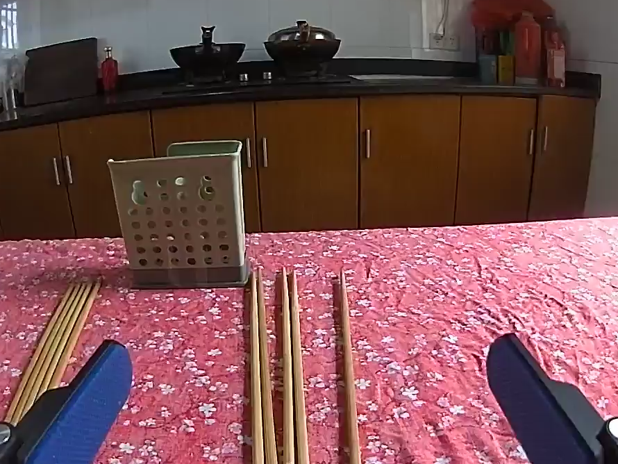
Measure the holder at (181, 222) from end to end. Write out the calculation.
True size ≈ 15.9 cm
Endpoints: (174, 142), (185, 287)
Size in the image = √((185 − 174)² + (287 − 142)²) = 145 px
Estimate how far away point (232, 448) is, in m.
0.247
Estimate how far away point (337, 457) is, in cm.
24.1
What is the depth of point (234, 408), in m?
0.284
